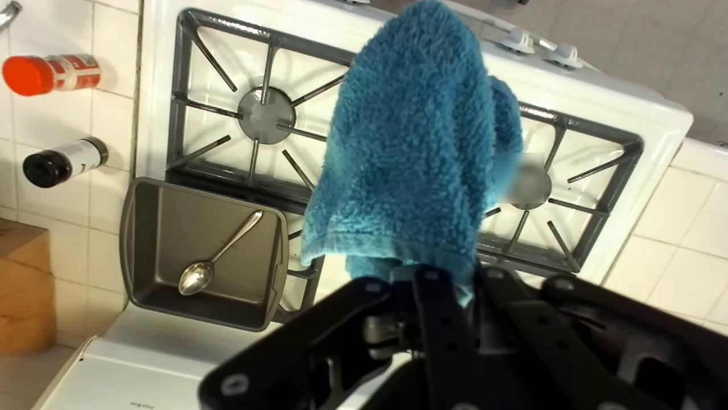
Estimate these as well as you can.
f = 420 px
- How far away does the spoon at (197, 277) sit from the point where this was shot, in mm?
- 658 millimeters
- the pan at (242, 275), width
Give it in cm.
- 24.3 centimeters
